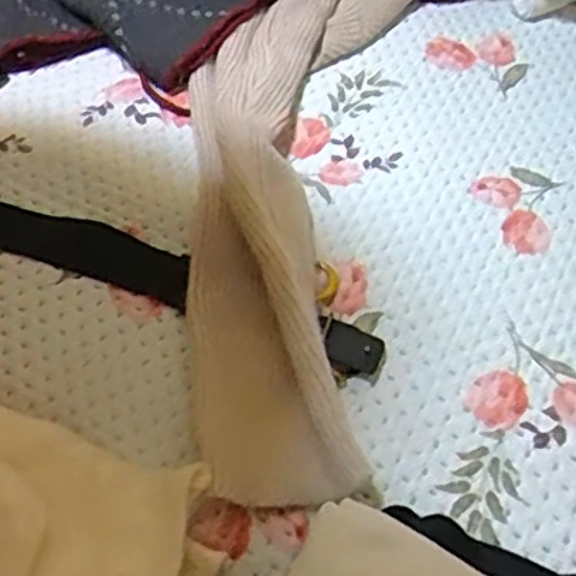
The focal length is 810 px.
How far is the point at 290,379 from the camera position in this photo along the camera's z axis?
453 millimetres

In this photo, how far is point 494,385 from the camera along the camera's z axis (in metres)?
0.490

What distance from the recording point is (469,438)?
469 millimetres

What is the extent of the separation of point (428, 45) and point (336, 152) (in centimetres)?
13.8

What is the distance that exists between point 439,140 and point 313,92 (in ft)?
0.348

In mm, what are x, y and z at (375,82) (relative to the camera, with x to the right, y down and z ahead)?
(68, -160, 621)

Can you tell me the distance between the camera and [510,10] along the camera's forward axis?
674 millimetres

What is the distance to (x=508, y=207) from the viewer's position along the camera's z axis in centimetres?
56.2

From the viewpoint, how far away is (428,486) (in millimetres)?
453

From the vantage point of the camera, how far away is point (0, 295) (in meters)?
0.496

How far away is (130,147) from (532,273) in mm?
290

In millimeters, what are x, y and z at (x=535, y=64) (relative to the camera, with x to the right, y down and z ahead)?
(198, -180, 644)

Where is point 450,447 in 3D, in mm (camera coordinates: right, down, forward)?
(91, 89, 466)

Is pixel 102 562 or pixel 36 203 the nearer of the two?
pixel 102 562

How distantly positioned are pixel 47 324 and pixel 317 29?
32.0 centimetres

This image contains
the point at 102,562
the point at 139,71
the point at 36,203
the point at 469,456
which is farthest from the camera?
the point at 139,71

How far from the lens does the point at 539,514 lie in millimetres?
448

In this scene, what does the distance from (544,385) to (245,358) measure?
0.176 metres

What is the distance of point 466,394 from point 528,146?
0.207m

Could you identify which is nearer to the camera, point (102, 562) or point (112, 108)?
point (102, 562)

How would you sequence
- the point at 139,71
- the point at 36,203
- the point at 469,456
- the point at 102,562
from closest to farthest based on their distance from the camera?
the point at 102,562 < the point at 469,456 < the point at 36,203 < the point at 139,71

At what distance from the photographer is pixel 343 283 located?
1.690 feet
